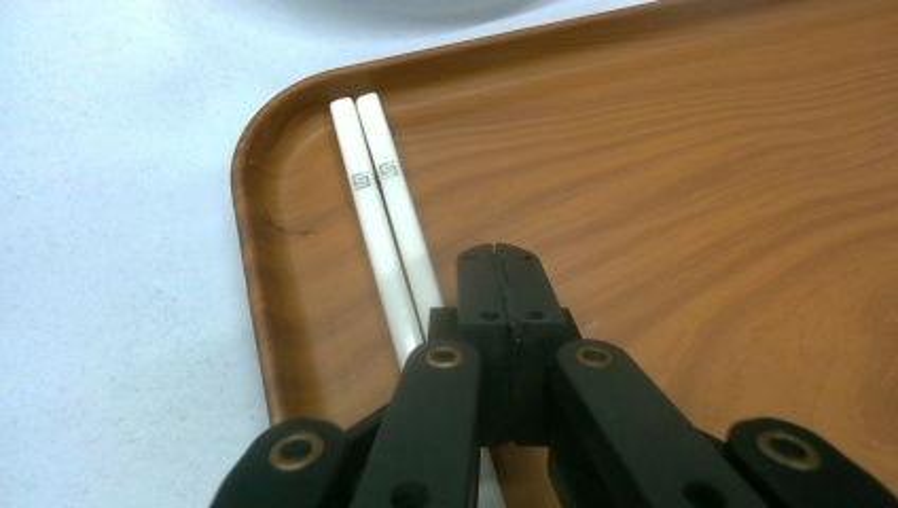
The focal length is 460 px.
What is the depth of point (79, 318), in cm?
11.4
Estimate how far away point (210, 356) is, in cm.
11.1
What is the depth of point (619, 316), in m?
0.115
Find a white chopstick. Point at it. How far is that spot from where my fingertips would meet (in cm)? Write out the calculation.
Where the fingertips would meet: pixel (488, 284), depth ≈ 11.4 cm
White chopstick: pixel (361, 140), depth ≈ 13.2 cm
Ahead = object depth - fingertip depth = 13.2 - 11.4 = 1.8 cm
Right of the fingertips ≈ -3.5 cm
Down from the fingertips ≈ -4.0 cm
Straight-line distance = sqrt(ahead^2 + right^2 + down^2) = sqrt(1.8^2 + (-3.5)^2 + (-4.0)^2) = 5.6 cm
